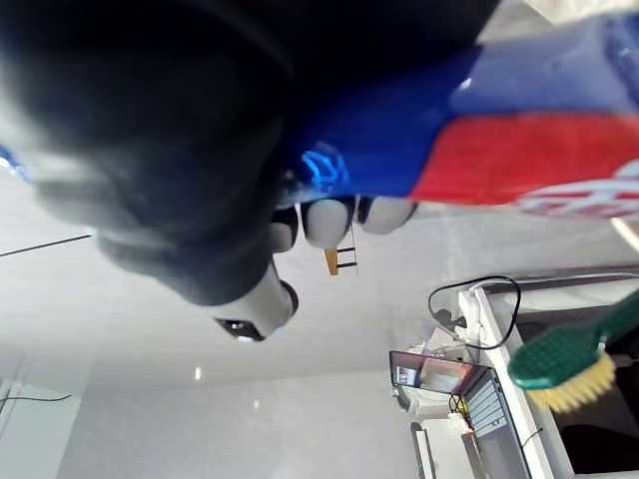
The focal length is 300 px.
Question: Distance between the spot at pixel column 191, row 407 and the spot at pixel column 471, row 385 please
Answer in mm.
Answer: ~1320 mm

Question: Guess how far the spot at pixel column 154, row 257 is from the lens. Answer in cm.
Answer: I'd say 7.0 cm.

